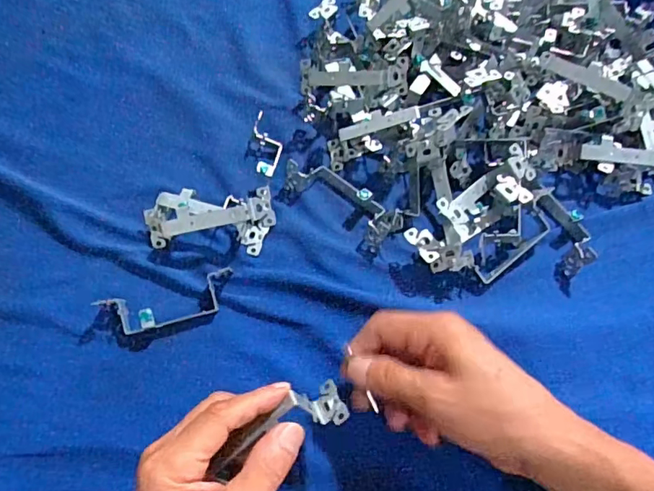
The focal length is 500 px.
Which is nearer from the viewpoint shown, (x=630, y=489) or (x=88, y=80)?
(x=630, y=489)

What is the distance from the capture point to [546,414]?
283mm

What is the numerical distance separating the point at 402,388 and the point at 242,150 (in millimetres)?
267

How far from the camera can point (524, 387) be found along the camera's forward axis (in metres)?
0.289

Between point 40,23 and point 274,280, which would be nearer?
point 274,280

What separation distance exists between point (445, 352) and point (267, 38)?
382mm

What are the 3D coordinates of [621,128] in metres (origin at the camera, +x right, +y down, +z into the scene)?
(0.247, -0.098, 0.422)

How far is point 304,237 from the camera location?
428 millimetres

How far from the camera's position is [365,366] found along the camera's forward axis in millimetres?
324

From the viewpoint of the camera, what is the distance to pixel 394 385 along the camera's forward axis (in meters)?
0.307

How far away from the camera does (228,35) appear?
1.735 feet

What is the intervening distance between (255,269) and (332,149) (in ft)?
0.448

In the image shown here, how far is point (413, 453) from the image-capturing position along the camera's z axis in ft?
1.170

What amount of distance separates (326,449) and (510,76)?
33.8 centimetres

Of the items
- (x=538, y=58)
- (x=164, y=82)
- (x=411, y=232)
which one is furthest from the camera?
(x=164, y=82)

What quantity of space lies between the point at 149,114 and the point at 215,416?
0.320 m

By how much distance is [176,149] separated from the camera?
46.8cm

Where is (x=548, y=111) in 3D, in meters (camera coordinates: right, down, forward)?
(0.194, -0.117, 0.442)

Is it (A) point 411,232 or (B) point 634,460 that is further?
(A) point 411,232

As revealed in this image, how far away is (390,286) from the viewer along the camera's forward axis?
40.5cm

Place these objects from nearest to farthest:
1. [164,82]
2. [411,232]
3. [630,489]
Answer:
[630,489] → [411,232] → [164,82]

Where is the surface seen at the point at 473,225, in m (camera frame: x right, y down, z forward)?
(0.125, -0.017, 0.428)

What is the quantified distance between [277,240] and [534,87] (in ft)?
0.885
